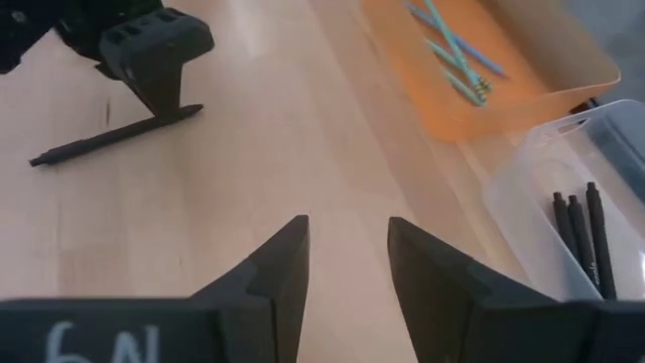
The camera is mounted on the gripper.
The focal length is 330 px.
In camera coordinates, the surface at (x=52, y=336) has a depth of 4 centimeters.
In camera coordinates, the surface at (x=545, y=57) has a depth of 39 centimeters.
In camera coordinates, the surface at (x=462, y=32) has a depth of 43 centimeters.
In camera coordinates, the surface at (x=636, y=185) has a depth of 34 centimeters.
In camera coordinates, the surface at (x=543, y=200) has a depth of 33 centimeters.
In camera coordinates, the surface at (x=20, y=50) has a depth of 18 centimeters.
